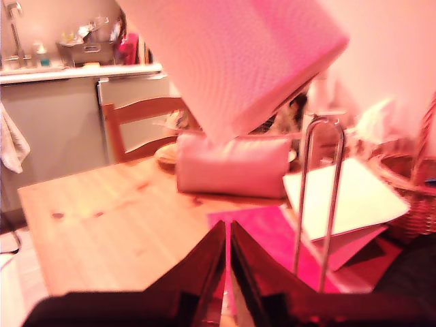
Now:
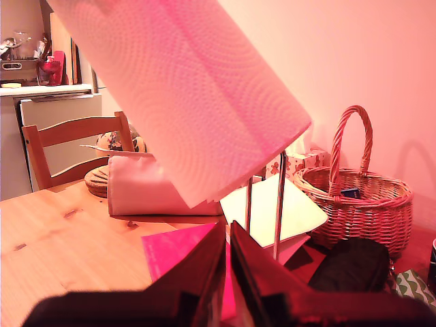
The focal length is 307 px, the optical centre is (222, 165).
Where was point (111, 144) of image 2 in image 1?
[178, 123]
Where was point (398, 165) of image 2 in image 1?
out of view
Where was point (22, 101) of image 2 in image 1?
[100, 81]
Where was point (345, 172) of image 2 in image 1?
[429, 160]
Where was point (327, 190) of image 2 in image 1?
[407, 179]
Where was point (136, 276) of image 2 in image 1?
hidden
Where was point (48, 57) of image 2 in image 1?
[123, 40]
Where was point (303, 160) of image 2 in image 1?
[380, 145]
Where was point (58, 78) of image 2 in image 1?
[131, 59]
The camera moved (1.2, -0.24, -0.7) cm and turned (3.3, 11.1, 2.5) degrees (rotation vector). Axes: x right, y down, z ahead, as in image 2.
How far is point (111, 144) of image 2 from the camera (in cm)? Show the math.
In image 1: (178, 123)
Lens distortion: small
Without the rotation = (178, 123) rotated by (-3.3, -11.1, -2.5) degrees = (114, 143)
Parallax in x = 114 - 111 = 3 px, too small to triangulate
Depth by eye: about 108.9 cm
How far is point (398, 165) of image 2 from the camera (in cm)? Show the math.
In image 1: out of view, so can't triangulate
Depth by eye: about 67.9 cm
